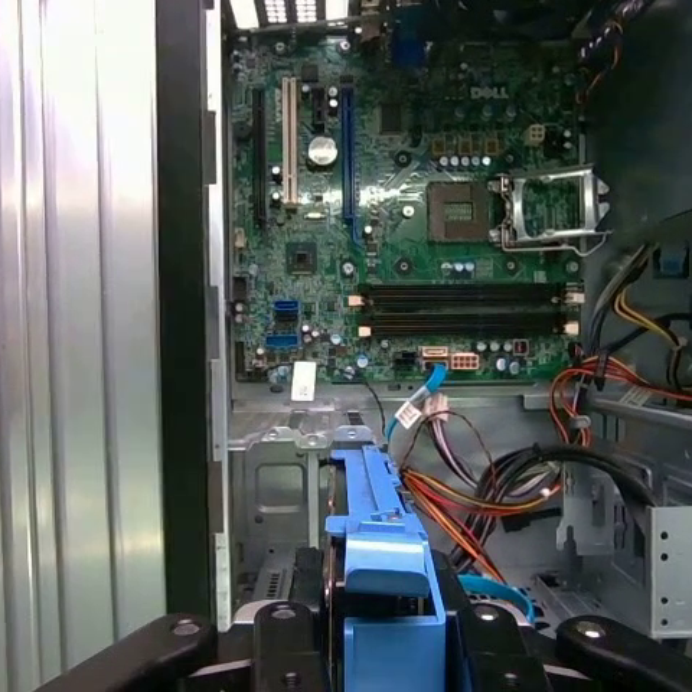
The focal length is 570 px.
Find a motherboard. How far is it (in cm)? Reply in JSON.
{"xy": [375, 273], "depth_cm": 39.9}
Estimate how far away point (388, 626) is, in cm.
11.6
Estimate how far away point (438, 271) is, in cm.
40.0
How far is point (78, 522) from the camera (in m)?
0.419
